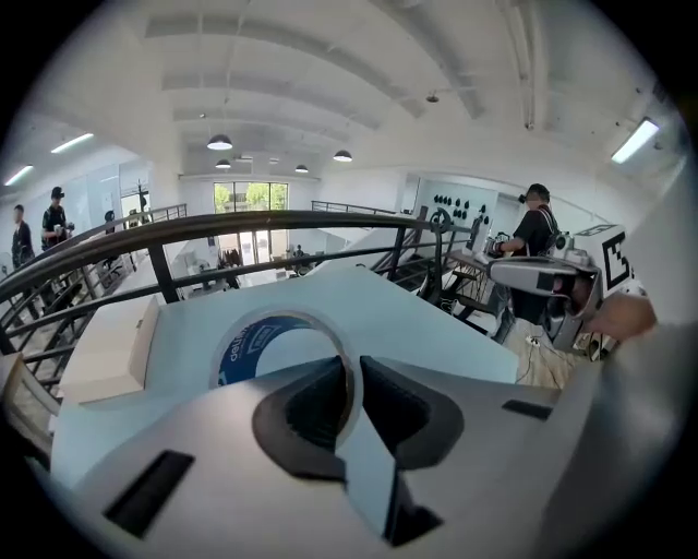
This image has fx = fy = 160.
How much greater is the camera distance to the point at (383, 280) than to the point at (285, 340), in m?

0.38

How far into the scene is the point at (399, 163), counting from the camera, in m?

3.99

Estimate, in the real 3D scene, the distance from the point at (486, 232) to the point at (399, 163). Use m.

3.36

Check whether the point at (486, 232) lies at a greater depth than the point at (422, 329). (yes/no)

yes

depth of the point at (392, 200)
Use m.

4.70

